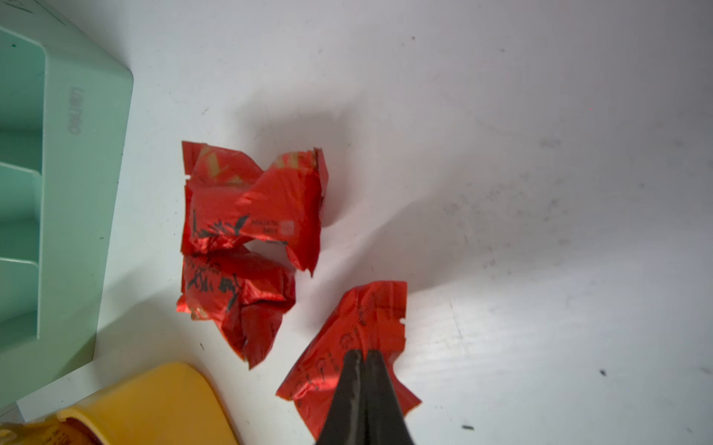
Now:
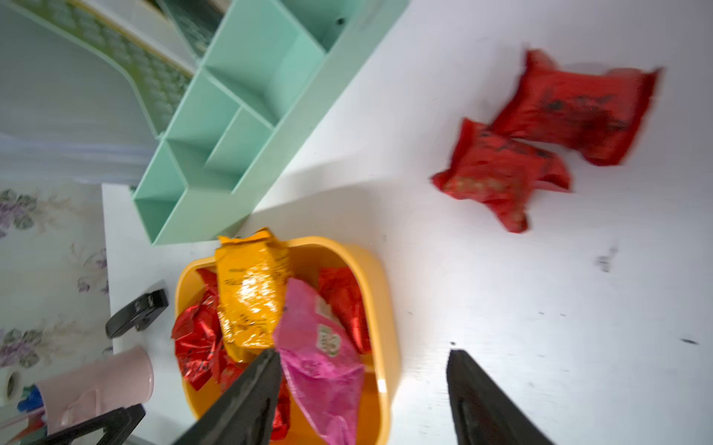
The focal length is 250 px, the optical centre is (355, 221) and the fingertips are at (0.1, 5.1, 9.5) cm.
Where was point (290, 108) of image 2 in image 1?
[40, 240]
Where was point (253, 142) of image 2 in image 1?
[27, 281]
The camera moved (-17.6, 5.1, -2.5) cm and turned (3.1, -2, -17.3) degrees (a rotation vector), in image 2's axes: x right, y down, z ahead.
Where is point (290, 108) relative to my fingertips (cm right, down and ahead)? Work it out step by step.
Same point in image 1: (40, 240)
Lens distortion: small
Without the rotation = (40, 240) rotated by (-3.1, 2, 17.3) degrees = (69, 163)
Shift in x = 69 − 290 = -221 px
Pixels from centre = 69 − 355 = -286 px
Depth = (focal length × move right − pixels from centre × move ahead) ÷ shift = (250 × (-17.6) − (-286) × (-2.5)) ÷ (-221) = (-4400 − 715) ÷ (-221) = -5115 ÷ (-221) = 23.1 cm
Right of the camera ≈ -6.0 cm
Down from the camera ≈ -9.9 cm
From the fingertips = (right, down, depth) − fingertips = (-6.0, -9.9, 23.1) − (0.1, 5.1, 9.5) = (-6.1, -15.0, 13.6) cm
Between the fingers? no
